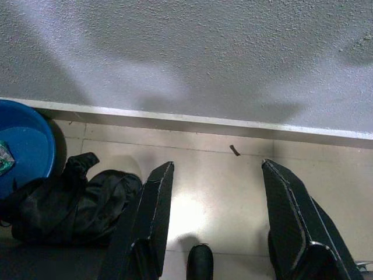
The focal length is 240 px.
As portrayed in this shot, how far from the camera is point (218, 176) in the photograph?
2.339 ft

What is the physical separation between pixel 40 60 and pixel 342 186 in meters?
0.856

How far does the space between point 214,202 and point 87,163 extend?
14.83 inches

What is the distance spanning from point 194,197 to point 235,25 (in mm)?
507

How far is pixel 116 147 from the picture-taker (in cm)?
71.4

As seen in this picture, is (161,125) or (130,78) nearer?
(130,78)

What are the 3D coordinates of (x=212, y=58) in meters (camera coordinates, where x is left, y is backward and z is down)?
(-0.038, -0.368, -0.121)

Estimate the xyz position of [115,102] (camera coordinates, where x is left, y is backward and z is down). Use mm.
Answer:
(176, -582, -84)

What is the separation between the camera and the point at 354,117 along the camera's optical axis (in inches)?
21.97

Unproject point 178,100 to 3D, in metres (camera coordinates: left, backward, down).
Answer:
(0.021, -0.534, -0.082)

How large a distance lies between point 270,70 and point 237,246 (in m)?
0.504

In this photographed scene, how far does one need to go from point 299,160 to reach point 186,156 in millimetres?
355

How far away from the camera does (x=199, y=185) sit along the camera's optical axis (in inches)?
27.69

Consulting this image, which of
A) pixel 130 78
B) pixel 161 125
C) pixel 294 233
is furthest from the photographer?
pixel 161 125

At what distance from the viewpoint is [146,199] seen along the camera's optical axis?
0.267 ft

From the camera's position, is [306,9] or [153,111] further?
[153,111]

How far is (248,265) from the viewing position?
661 millimetres

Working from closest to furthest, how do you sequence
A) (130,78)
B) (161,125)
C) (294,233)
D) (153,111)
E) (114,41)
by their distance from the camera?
1. (294,233)
2. (114,41)
3. (130,78)
4. (153,111)
5. (161,125)

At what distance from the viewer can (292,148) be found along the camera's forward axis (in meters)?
0.751

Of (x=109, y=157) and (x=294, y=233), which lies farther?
(x=109, y=157)

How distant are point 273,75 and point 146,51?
21.2cm

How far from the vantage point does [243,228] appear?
2.242 ft

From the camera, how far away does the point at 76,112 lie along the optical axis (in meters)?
0.631
